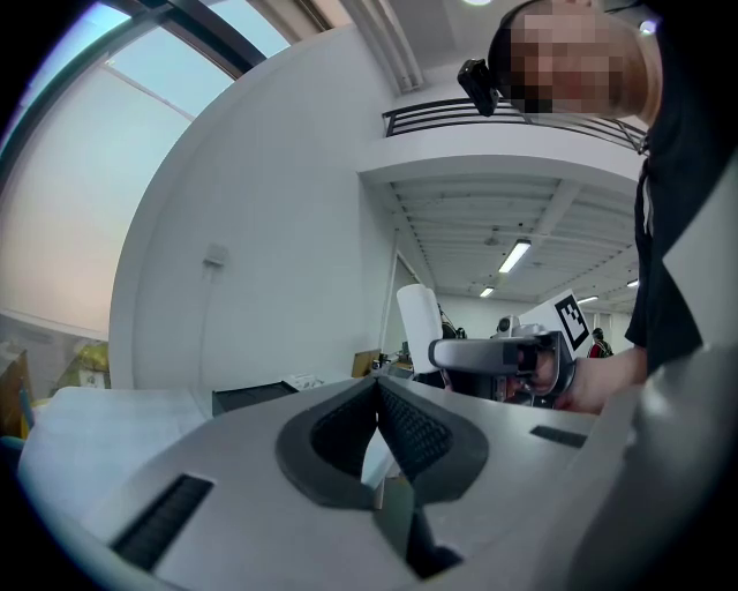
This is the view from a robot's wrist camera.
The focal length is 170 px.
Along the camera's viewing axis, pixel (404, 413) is 8 centimeters out.
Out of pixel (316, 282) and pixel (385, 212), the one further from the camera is pixel (385, 212).
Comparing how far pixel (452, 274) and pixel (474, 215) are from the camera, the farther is pixel (452, 274).
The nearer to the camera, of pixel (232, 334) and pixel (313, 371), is pixel (232, 334).
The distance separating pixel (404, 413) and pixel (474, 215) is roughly 254 centimeters.
